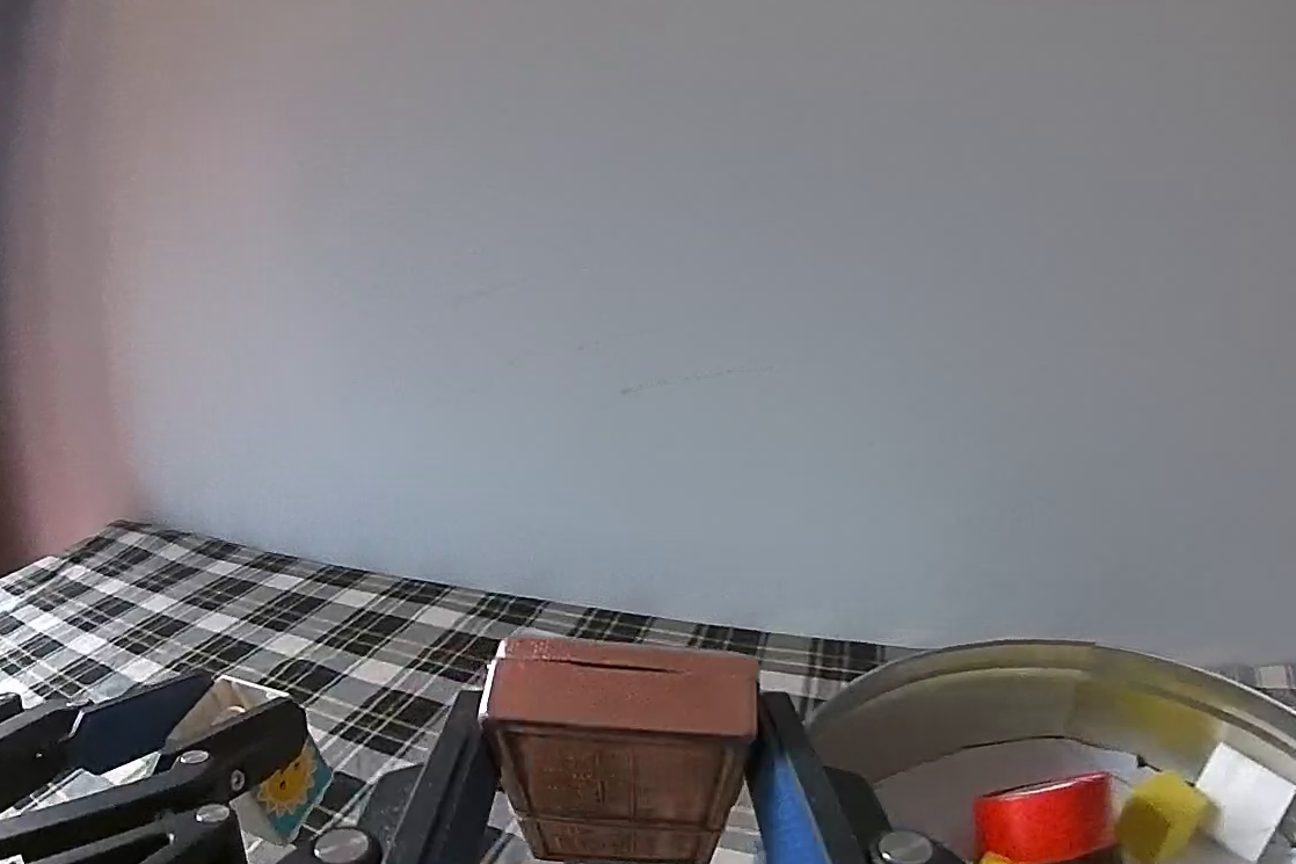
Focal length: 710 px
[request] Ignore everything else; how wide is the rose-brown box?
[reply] around 3.8 cm
